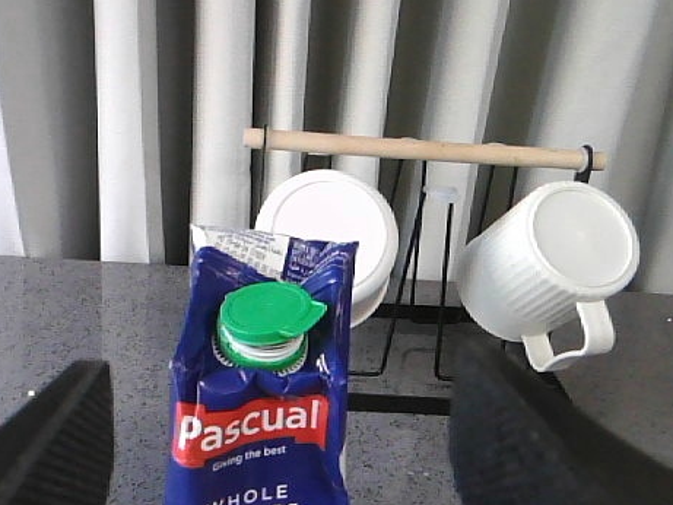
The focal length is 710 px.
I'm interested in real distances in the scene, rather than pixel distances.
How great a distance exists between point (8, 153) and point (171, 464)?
47.0 centimetres

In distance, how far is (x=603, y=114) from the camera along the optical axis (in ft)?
2.065

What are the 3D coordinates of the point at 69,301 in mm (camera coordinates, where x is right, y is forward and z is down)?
(-225, 596, 41)

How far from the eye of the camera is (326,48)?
23.72 inches

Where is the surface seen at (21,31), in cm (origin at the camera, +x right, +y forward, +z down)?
(-25.8, 57.0, -18.1)

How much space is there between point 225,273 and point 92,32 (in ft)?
1.464

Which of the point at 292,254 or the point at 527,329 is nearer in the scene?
the point at 292,254

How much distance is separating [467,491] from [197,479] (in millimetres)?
133

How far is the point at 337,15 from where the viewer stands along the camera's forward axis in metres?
0.588

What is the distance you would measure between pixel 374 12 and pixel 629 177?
0.978 feet

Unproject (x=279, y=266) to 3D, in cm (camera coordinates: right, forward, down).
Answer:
(-2.1, 26.4, 0.5)

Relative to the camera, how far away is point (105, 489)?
108 millimetres

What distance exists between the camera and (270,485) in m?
0.237

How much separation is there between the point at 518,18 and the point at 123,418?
1.459 ft

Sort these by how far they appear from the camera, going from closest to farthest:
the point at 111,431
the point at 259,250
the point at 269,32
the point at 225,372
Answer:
the point at 111,431, the point at 225,372, the point at 259,250, the point at 269,32

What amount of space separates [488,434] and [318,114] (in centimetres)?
54.7

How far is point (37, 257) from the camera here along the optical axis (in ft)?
2.161

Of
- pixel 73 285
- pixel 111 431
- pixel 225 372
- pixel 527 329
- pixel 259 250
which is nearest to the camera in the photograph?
pixel 111 431

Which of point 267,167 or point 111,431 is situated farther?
point 267,167

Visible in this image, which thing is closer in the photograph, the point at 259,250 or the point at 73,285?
the point at 259,250

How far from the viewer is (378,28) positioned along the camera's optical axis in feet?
1.864

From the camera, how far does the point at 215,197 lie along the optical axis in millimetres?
639

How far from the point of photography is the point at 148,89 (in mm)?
593
